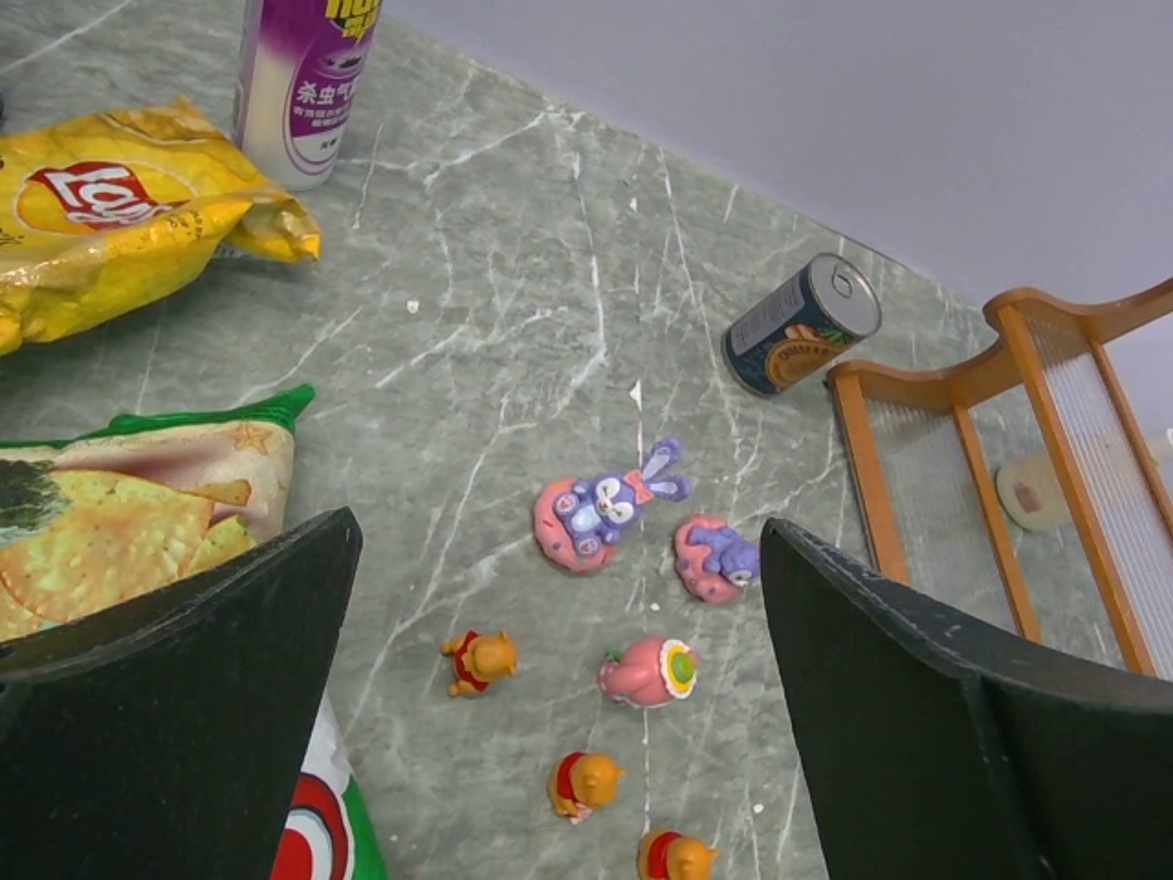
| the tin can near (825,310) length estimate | 12.4 cm |
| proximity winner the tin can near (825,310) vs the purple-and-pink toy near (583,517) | the purple-and-pink toy |
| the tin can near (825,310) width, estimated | 7.0 cm |
